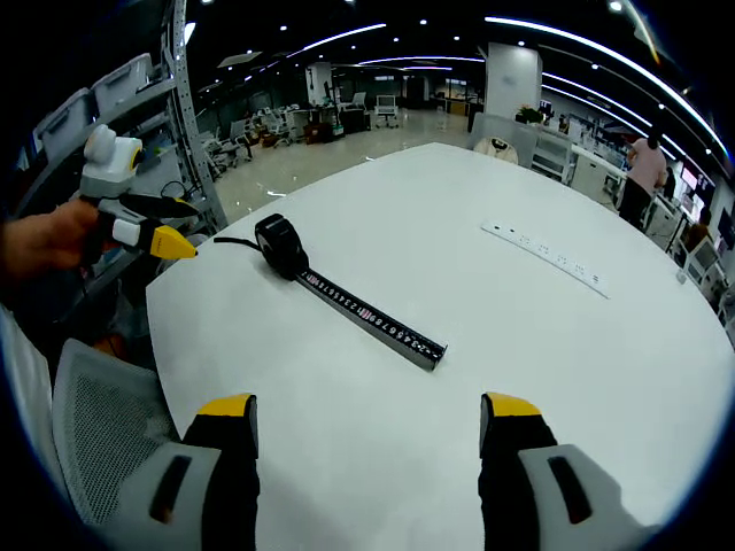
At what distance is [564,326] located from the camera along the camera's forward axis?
264 mm

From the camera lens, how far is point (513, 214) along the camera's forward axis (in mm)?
479

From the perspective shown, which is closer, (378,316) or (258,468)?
(258,468)

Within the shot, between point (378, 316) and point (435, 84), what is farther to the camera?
point (435, 84)

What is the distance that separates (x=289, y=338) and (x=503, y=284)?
309mm

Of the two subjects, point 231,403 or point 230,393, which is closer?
point 231,403

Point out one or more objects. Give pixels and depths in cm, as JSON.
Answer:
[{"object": "case", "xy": [279, 243], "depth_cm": 31.8}]

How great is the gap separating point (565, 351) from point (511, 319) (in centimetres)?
9.5

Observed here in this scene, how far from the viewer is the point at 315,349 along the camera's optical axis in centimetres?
26.9

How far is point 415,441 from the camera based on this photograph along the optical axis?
0.192m

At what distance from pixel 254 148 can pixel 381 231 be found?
5.403 m

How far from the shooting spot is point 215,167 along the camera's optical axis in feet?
10.253

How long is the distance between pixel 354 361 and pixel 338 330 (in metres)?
0.047

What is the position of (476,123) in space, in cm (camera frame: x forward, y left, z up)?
(126.0, -69.1, 106.8)

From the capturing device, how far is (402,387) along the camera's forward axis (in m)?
0.234

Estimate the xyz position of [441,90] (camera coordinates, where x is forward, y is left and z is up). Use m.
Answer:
(4.644, -1.790, 5.011)

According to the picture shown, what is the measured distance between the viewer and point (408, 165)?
2.293 ft

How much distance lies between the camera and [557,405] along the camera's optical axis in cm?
19.1
